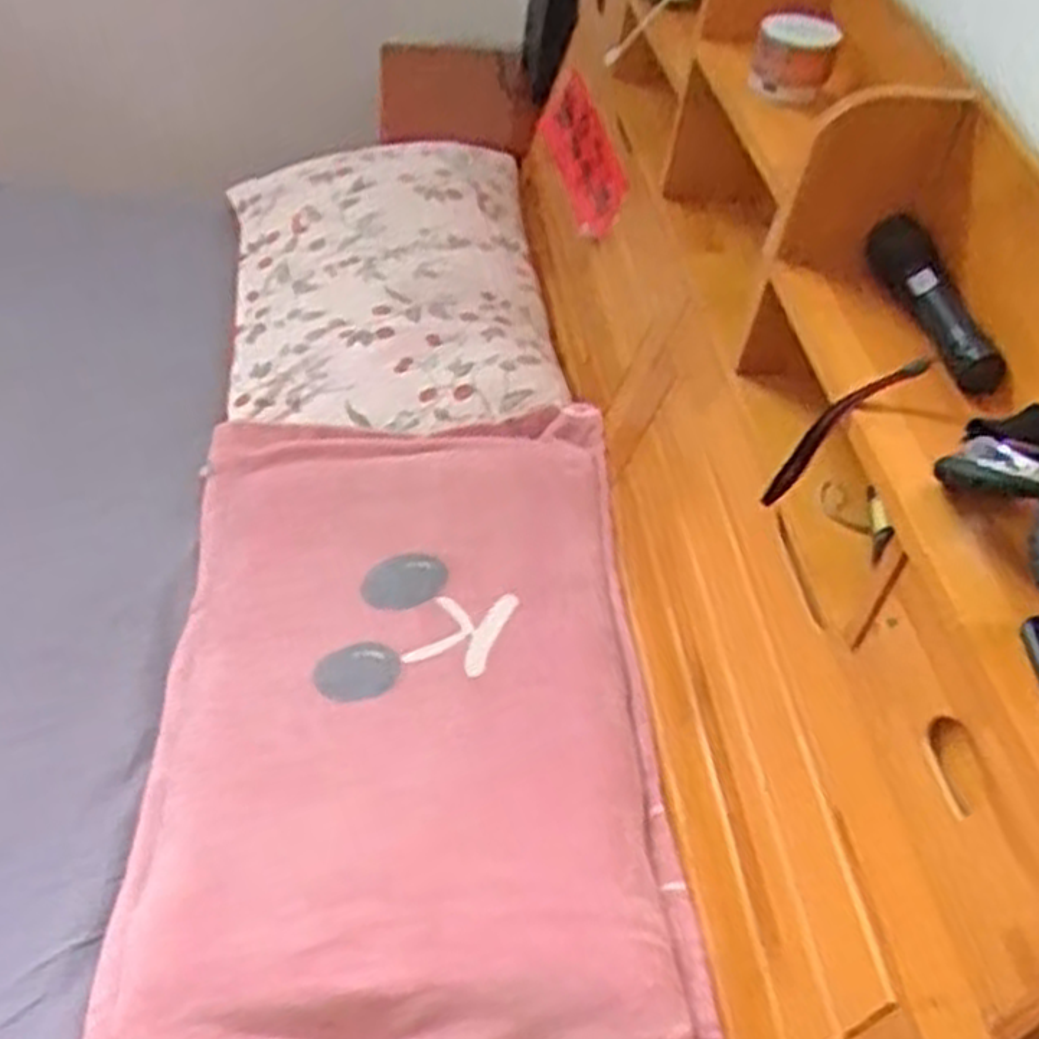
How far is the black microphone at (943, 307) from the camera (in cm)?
79.1
